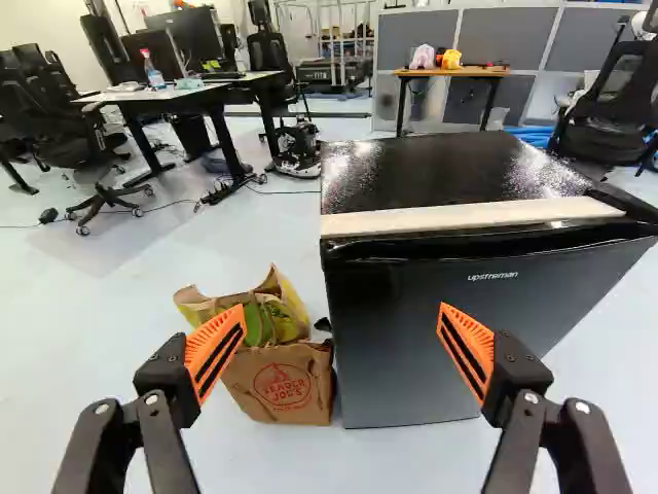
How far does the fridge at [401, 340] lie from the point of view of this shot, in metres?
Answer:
0.44
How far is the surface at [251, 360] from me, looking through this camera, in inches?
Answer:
28
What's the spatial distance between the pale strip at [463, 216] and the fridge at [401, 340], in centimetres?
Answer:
24
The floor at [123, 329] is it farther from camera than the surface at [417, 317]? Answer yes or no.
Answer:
Yes
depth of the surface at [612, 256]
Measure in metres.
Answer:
0.33
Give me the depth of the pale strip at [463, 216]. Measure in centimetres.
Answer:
33
